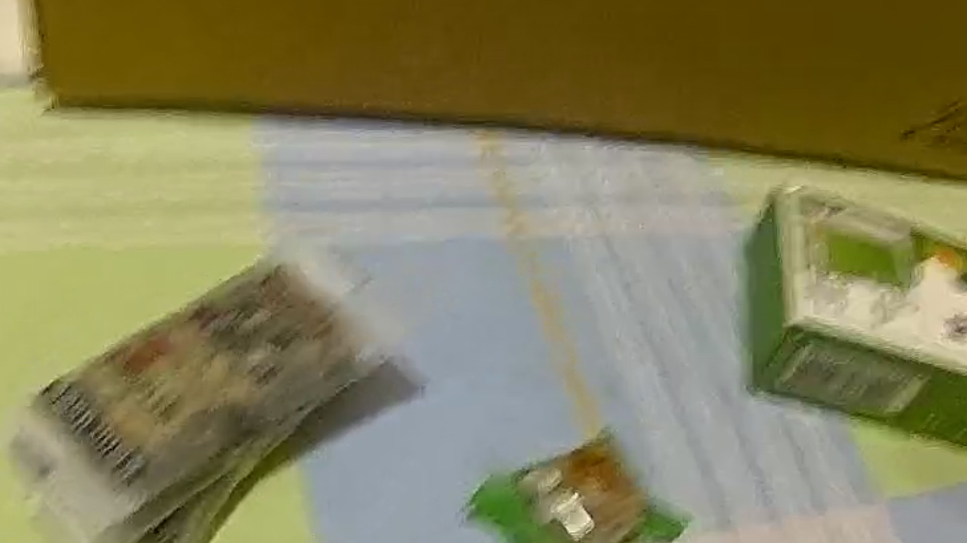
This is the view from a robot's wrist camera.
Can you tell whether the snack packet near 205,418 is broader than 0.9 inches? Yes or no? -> yes
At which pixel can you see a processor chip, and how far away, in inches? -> This image doesn't seem to have a processor chip in it.
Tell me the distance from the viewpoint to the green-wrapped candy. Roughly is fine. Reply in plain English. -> Roughly 8 inches from the viewpoint.
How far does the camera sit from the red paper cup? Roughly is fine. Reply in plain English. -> The camera can't see the red paper cup from here.
